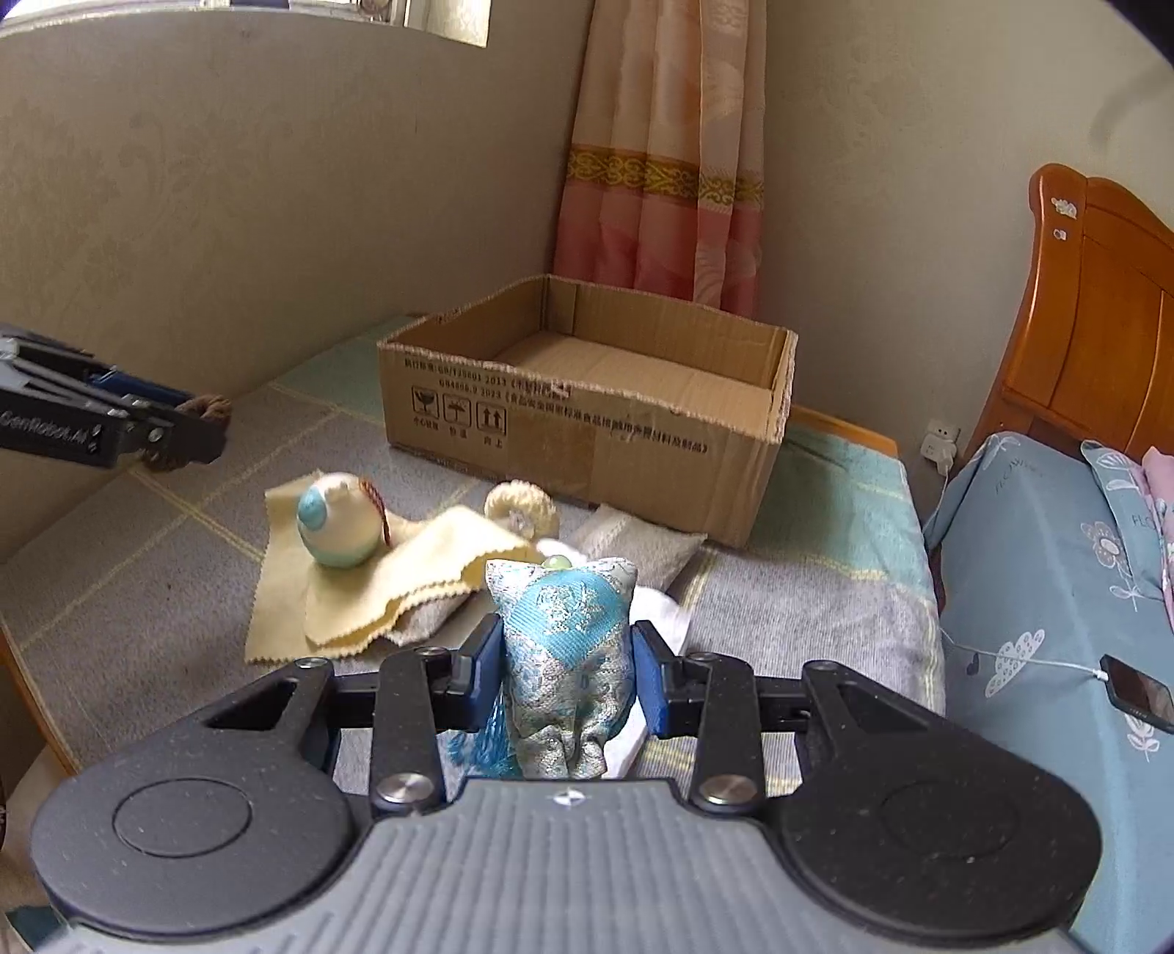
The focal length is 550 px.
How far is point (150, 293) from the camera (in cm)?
31.0
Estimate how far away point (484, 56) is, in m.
0.521
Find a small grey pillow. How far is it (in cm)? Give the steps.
Position in the image: (658, 551)
Edge pixels: (575, 531), (686, 563)
Size in pixels = sqrt((686 - 575)**2 + (563 - 531)**2) = 116 px
Real size ~ 6.2 cm
Depth = focal length * real size / size in pixels = 550 * 6.2 / 116 = 29.4 cm
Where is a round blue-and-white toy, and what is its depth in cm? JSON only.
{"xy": [340, 508], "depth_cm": 24.7}
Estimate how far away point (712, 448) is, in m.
0.277
